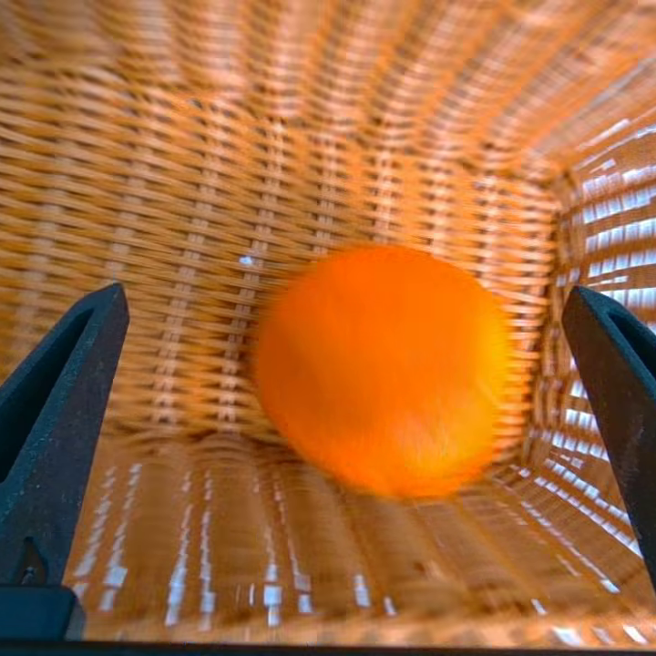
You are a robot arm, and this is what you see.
In the real world, how wide is the orange fruit near column 383, row 340? Reply in plain English. Answer: I'd say 2.6 inches.
